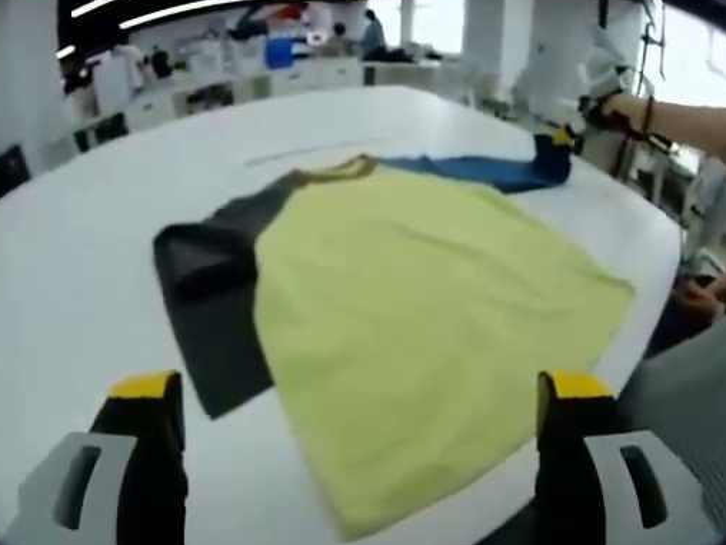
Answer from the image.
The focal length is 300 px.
lens-to-spot at pixel <332, 70> distance: 207.4cm
the spot at pixel <533, 412> camera depth: 17.6cm
the spot at pixel <156, 205> depth from viewpoint: 38.9cm
the spot at pixel <252, 102> depth value: 88.4cm
